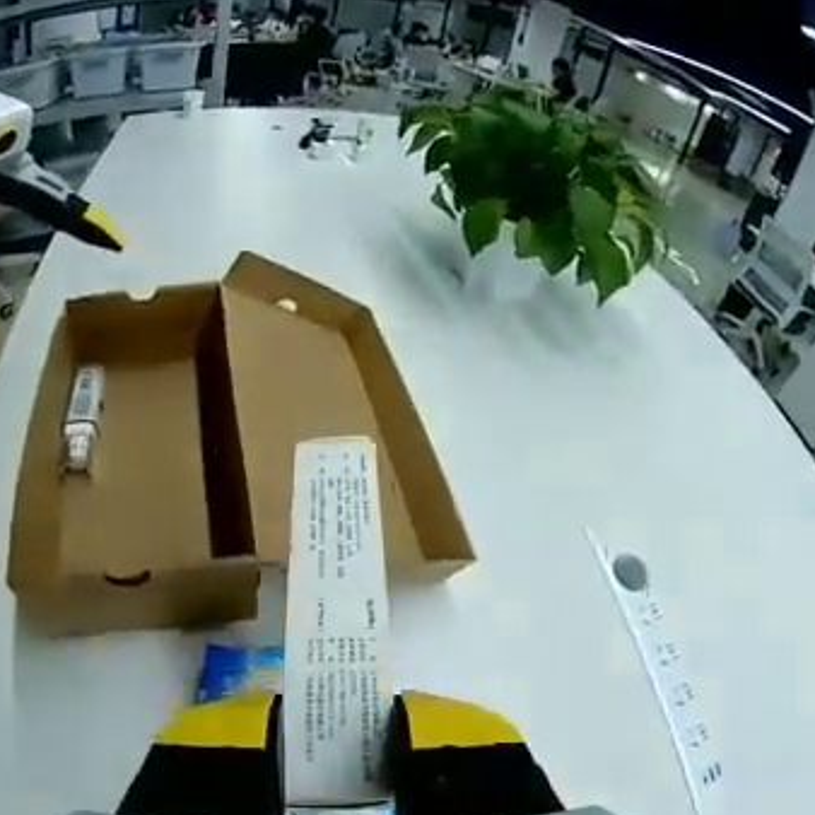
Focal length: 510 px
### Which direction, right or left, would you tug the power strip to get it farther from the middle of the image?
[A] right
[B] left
A

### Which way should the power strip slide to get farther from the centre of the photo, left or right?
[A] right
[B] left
A

